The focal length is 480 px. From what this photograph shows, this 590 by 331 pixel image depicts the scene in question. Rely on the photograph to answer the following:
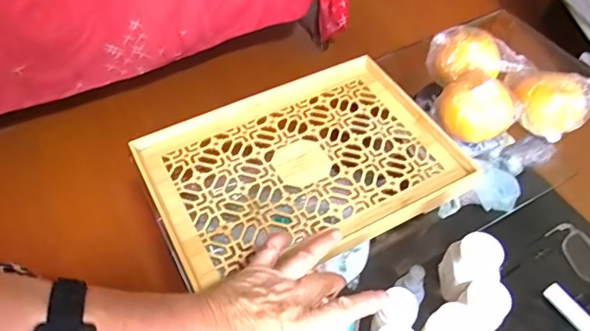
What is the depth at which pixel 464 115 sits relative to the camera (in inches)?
21.72

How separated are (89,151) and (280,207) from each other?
3.064ft

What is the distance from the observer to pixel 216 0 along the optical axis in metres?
1.059

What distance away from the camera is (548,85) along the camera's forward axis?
56.9 centimetres

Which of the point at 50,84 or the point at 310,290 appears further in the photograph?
the point at 50,84

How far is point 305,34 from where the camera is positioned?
1428 mm

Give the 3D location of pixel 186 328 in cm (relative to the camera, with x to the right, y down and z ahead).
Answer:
(-7.4, 11.1, 32.9)

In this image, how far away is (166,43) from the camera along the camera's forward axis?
1066mm

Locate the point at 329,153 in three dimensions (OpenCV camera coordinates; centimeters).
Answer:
(4.0, -1.4, 55.7)

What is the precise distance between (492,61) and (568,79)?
86 millimetres

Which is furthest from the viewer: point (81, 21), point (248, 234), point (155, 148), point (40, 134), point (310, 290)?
point (40, 134)

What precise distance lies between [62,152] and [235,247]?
96.2 cm

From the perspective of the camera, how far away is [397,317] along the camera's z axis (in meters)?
0.388

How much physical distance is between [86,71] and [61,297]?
819mm

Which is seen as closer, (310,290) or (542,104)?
(310,290)

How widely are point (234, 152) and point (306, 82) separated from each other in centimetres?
13.9

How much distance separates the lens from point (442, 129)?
57.9 centimetres

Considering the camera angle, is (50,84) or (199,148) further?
(50,84)

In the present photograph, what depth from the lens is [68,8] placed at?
2.964 feet

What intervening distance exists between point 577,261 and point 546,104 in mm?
191

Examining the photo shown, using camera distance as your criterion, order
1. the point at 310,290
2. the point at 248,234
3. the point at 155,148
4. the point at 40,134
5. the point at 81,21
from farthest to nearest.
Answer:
the point at 40,134 → the point at 81,21 → the point at 155,148 → the point at 248,234 → the point at 310,290

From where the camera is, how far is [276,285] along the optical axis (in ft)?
1.245

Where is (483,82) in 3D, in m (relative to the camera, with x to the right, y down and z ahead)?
(0.214, -0.094, 0.547)
